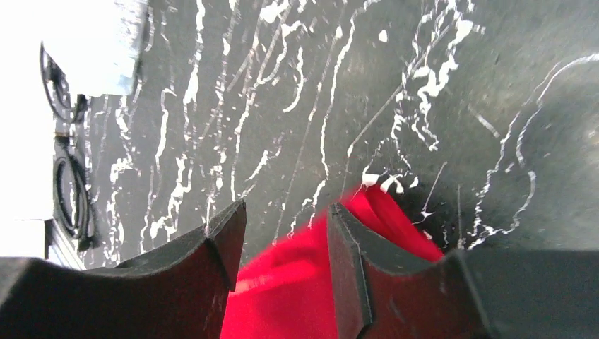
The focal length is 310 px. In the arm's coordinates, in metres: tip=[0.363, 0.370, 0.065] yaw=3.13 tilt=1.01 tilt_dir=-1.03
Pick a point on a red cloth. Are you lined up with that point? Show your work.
Red cloth: pixel (280, 305)
Where the gripper would land if lowered straight down: (332, 198)
Offset right in the picture ≈ -0.031 m
Offset up in the picture ≈ -0.071 m
Picture right, in the arm's axes = (cos(yaw), sin(yaw)) = (cos(3.13), sin(3.13)) = (-1.000, 0.012)
Picture up, in the arm's axes = (-sin(yaw), cos(yaw)) = (-0.012, -1.000)
Move = offset right × picture right + offset up × picture up = -0.031 × (-1.000, 0.012) + (-0.071) × (-0.012, -1.000) = (0.032, 0.071) m
Target = tip + move = (0.363, 0.370) + (0.032, 0.071) = (0.395, 0.441) m
Distance to move = √(0.032² + 0.071²) = 0.078 m
Lined up (within 0.02 m)? 0.078 ≥ 0.02, so no
